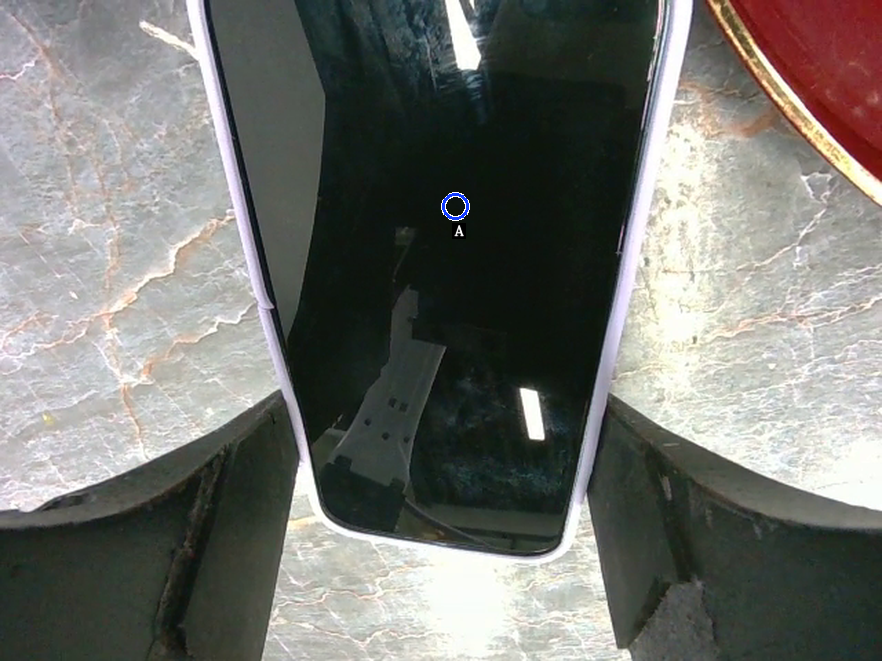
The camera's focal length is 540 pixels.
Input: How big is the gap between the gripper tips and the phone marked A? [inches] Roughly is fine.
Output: 3
